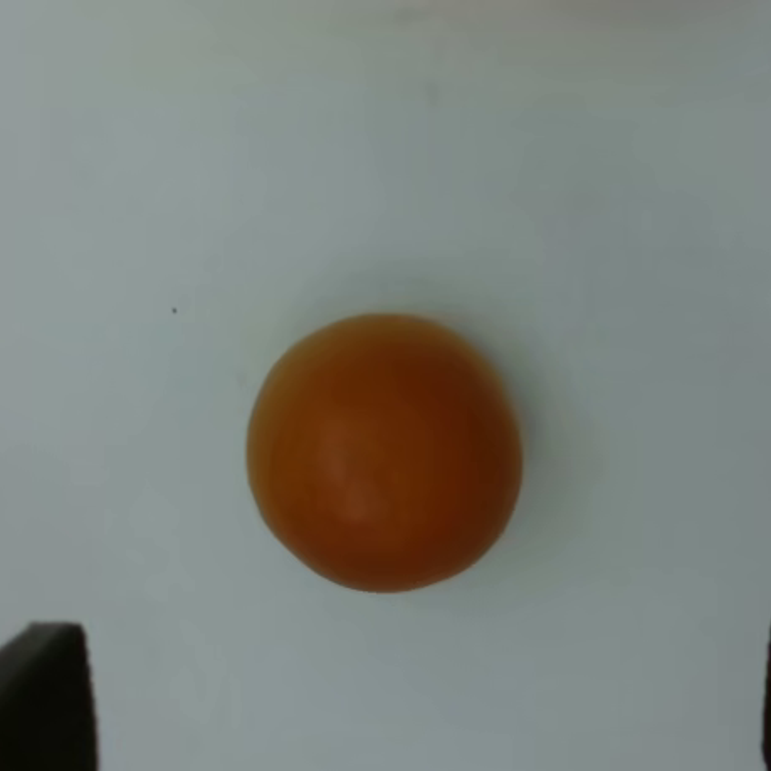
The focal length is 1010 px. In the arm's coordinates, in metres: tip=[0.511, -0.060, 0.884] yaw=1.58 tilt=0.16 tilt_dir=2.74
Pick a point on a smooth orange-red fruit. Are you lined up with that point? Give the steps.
Smooth orange-red fruit: pixel (385, 451)
Where the gripper would land: (381, 431)
Gap right in the picture ≈ 0.001 m
Gap up in the picture ≈ -0.005 m
Picture right, in the arm's axes = (cos(yaw), sin(yaw)) = (cos(1.58), sin(1.58)) = (-0.009, 1.000)
Picture up, in the arm's axes = (-sin(yaw), cos(yaw)) = (-1.000, -0.009)
Move = gap right × picture right + gap up × picture up = 0.001 × (-0.009, 1.000) + (-0.005) × (-1.000, -0.009) = (0.005, 0.001) m
Target = tip + move = (0.511, -0.060) + (0.005, 0.001) = (0.516, -0.059) m
Length of the move = √(0.005² + 0.001²) = 0.005 m
Lined up (within 0.02 m)? 0.005 < 0.02, so yes
